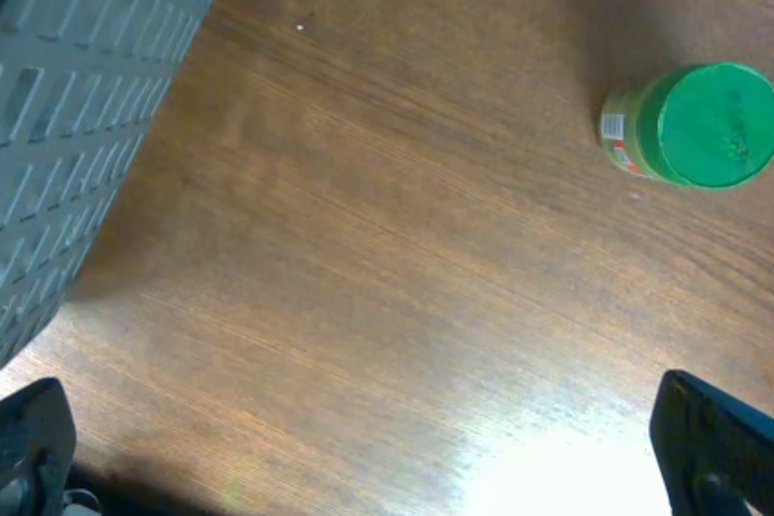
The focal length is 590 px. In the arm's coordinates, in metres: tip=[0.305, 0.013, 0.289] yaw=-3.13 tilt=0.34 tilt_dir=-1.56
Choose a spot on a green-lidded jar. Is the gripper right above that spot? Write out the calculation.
Green-lidded jar: at (694, 126)
Where the gripper would land: (366, 199)
Gap right in the picture ≈ 0.170 m
Gap up in the picture ≈ 0.050 m
Picture right, in the arm's axes = (cos(yaw), sin(yaw)) = (cos(-3.13), sin(-3.13)) = (-1.000, -0.012)
Picture up, in the arm's axes = (-sin(yaw), cos(yaw)) = (0.012, -1.000)
Move = gap right × picture right + gap up × picture up = 0.170 × (-1.000, -0.012) + 0.050 × (0.012, -1.000) = (-0.169, -0.052) m
New position = tip + move = (0.305, 0.013) + (-0.169, -0.052) = (0.136, -0.039) m
Length of the move = √((-0.169)² + (-0.052)²) = 0.177 m
Lined up (within 0.02 m)? 0.177 ≥ 0.02, so no
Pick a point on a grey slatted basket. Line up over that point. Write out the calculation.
Grey slatted basket: at (15, 104)
Where the gripper would land: (366, 199)
Gap right in the picture ≈ -0.109 m
Gap up in the picture ≈ 0.052 m
Picture right, in the arm's axes = (cos(yaw), sin(yaw)) = (cos(-3.13), sin(-3.13)) = (-1.000, -0.012)
Picture up, in the arm's axes = (-sin(yaw), cos(yaw)) = (0.012, -1.000)
Move = gap right × picture right + gap up × picture up = -0.109 × (-1.000, -0.012) + 0.052 × (0.012, -1.000) = (0.110, -0.051) m
New position = tip + move = (0.305, 0.013) + (0.110, -0.051) = (0.415, -0.038) m
Length of the move = √(0.110² + (-0.051)²) = 0.121 m
Lined up before moving (within 0.02 m)? 0.121 ≥ 0.02, so no
